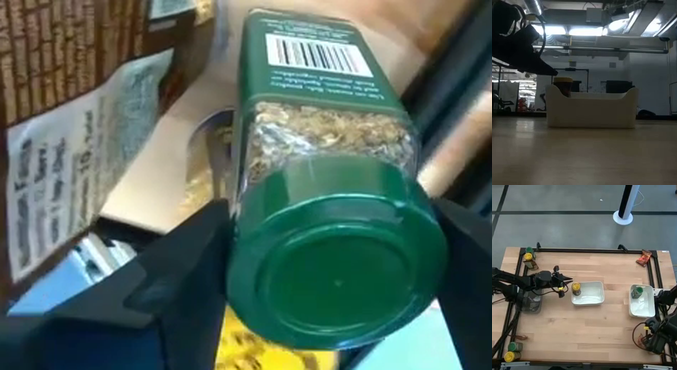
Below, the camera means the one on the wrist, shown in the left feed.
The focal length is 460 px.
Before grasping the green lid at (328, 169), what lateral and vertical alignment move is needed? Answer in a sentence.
The in-plane displacement between the gripper axis and the green lid at (328, 169) amounts to 0.3 centimeters to the left and 1.8 centimeters up.
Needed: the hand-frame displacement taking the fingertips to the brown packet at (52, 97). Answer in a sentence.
To touch the brown packet at (52, 97), the robot must shift its gripper 5.7 centimeters to the left, 3.1 centimeters up and 0.9 centimeters back.
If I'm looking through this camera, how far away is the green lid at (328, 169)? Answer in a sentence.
In camera coordinates, the green lid at (328, 169) has a depth of 9.1 centimeters.
